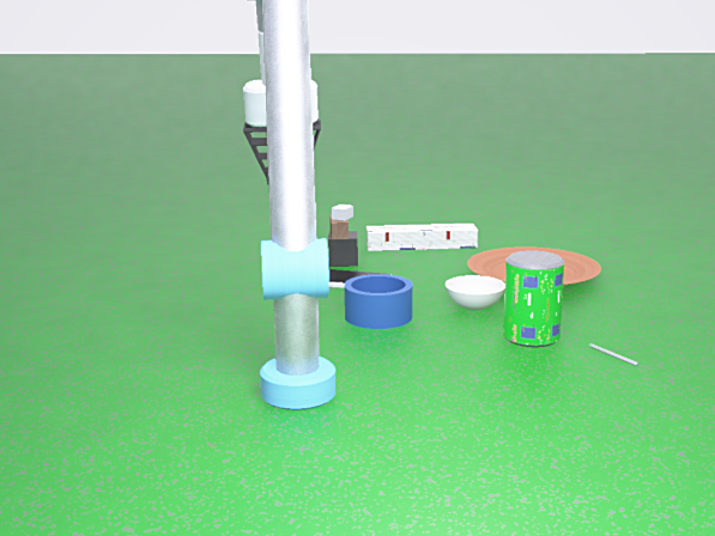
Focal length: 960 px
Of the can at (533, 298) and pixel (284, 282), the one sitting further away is the can at (533, 298).
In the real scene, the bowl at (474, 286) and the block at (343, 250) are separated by 0.26 metres, point to point.
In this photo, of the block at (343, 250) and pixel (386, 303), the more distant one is the block at (343, 250).
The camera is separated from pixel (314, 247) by 1.03 metres.
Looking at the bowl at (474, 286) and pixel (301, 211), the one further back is the bowl at (474, 286).
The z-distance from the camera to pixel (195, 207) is 1.98 metres.
